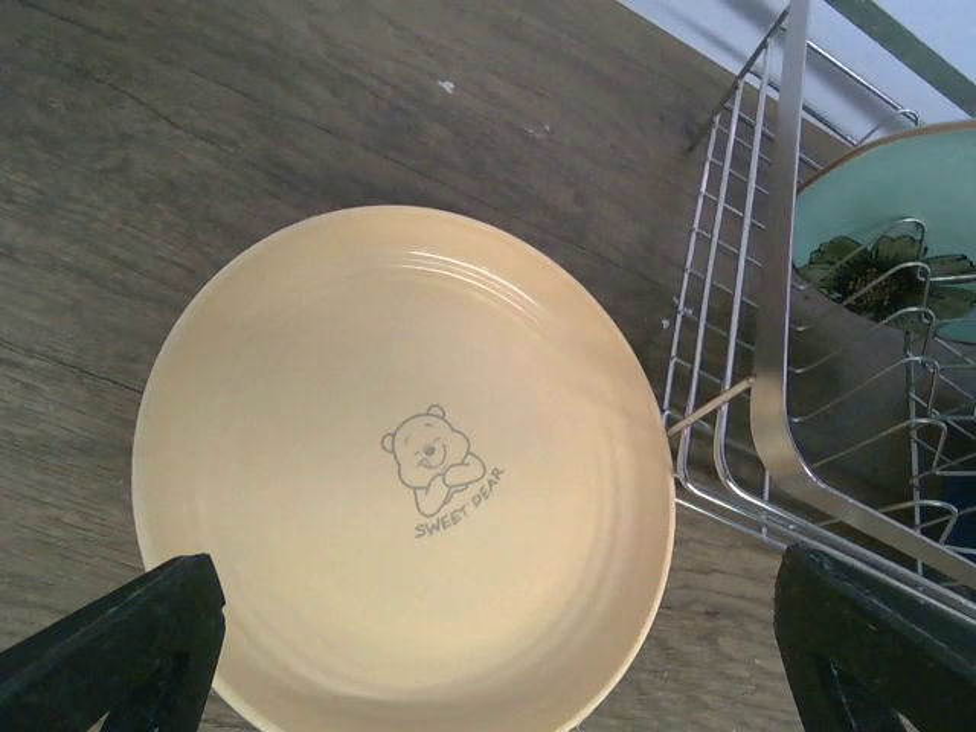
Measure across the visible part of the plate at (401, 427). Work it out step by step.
Physical span ≈ 19.4 cm
Edges: (133, 469), (670, 469)
Span in pixels = 670 - 133 = 537 px
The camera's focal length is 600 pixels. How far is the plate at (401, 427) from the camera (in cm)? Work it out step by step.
Distance = focal length * physical span / span in pixels = 600 * 19.4 / 537 = 21.7 cm
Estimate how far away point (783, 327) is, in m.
0.20
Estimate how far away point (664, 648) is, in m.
0.27
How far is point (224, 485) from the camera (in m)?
0.19
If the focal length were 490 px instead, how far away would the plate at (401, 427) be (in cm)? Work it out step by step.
Distance = focal length * physical span / span in pixels = 490 * 19.4 / 537 = 17.7 cm
